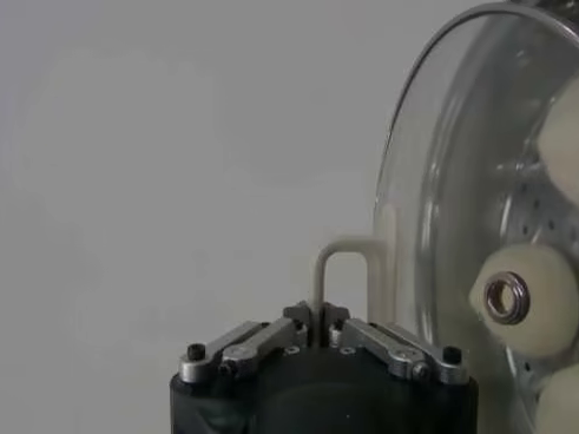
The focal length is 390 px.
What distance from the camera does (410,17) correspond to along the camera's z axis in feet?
1.865

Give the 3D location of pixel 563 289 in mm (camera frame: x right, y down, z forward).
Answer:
(178, 47, 248)

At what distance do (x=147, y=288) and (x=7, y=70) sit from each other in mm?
353

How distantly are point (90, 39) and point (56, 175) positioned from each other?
0.633ft

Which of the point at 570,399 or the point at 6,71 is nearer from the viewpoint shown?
the point at 570,399

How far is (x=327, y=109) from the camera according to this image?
21.76 inches

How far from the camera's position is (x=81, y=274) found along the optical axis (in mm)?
527

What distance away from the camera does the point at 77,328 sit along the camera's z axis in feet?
1.718

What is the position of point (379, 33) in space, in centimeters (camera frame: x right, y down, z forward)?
(13.1, -26.7, 56.4)

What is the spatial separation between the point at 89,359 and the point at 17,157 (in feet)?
0.952

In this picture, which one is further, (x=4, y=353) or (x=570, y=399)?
(x=4, y=353)

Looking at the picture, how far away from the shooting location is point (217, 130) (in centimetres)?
54.1

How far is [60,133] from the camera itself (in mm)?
528

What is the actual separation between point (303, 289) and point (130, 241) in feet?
0.809

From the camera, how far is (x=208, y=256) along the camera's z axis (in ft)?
1.748

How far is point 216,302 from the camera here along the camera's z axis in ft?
1.736
